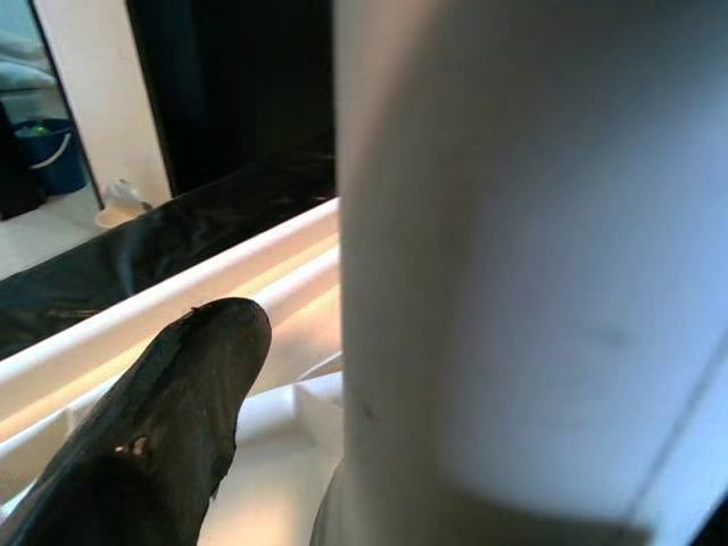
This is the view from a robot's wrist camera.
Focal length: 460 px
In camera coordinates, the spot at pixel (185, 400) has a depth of 6.6 cm.
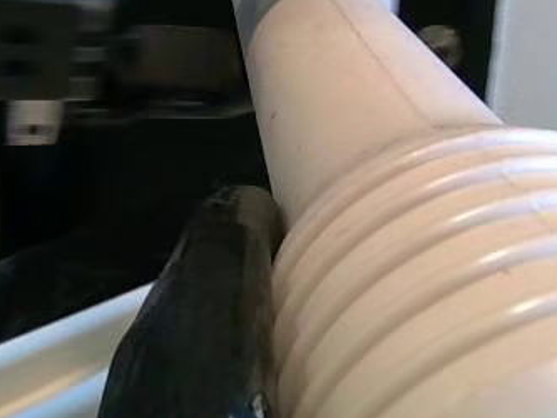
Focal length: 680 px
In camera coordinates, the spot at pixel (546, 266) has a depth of 6.7 cm.
